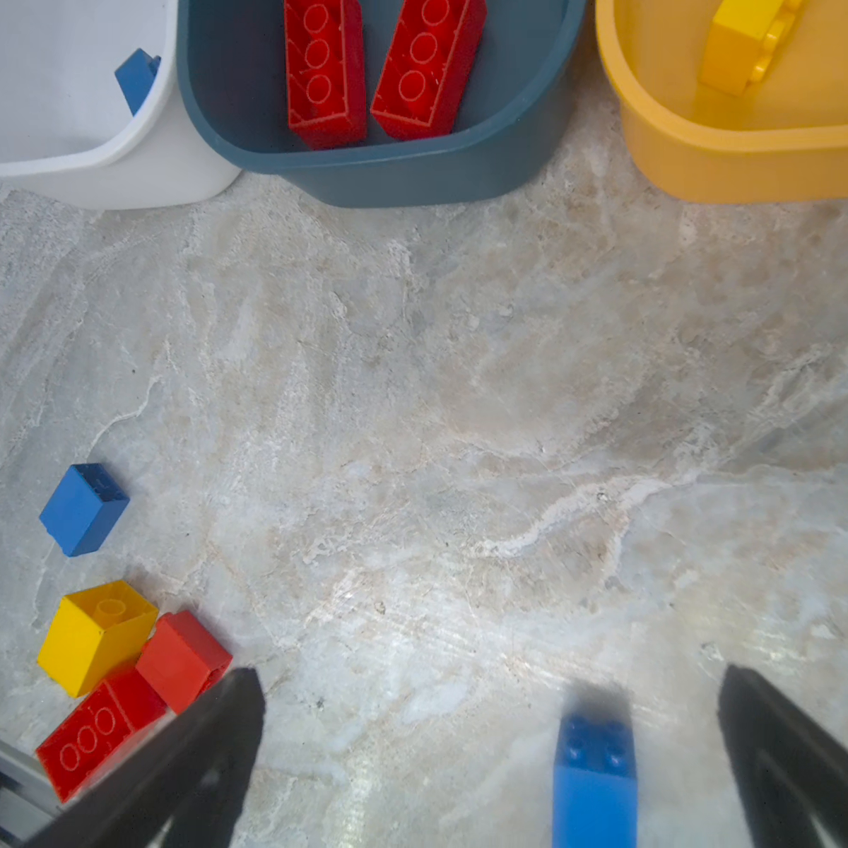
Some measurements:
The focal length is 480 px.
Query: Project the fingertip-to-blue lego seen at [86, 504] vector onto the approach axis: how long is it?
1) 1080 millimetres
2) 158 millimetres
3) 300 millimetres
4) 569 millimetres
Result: 2) 158 millimetres
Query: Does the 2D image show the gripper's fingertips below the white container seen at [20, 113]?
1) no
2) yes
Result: 2) yes
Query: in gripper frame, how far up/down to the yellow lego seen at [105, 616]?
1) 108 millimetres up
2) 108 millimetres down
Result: 2) 108 millimetres down
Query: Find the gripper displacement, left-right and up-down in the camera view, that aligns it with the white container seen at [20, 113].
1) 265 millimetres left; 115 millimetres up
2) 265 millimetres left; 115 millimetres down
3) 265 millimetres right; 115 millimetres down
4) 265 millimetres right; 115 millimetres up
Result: 1) 265 millimetres left; 115 millimetres up
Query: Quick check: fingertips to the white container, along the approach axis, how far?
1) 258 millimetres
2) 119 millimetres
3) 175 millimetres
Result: 1) 258 millimetres
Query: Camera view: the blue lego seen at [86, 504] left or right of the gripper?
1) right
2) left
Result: 2) left
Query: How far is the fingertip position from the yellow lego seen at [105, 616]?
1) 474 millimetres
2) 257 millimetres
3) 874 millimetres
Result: 2) 257 millimetres
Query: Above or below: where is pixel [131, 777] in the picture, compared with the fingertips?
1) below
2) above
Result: 1) below
